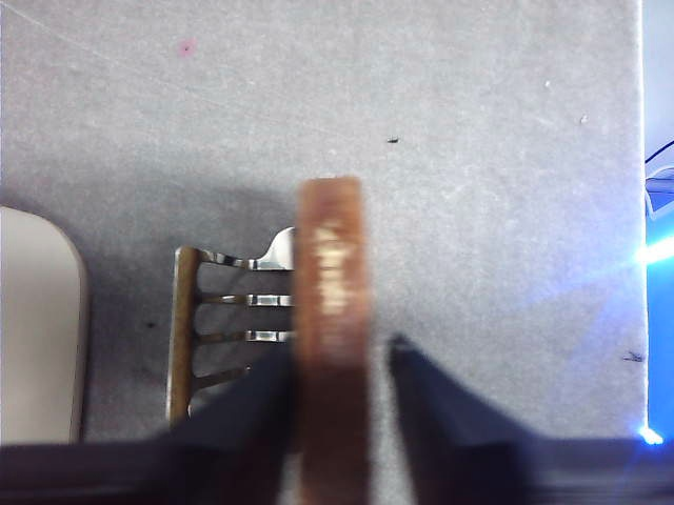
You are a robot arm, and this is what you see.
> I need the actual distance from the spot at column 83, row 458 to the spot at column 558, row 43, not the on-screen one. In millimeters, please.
282 millimeters
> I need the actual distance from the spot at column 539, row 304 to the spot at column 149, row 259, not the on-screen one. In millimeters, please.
211 millimeters
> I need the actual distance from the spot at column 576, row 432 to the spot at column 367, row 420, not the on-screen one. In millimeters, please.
179 millimeters
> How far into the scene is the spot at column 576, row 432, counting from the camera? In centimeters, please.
23.5 centimeters
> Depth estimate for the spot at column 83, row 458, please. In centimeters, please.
5.6 centimeters
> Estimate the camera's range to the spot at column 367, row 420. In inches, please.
4.0 inches
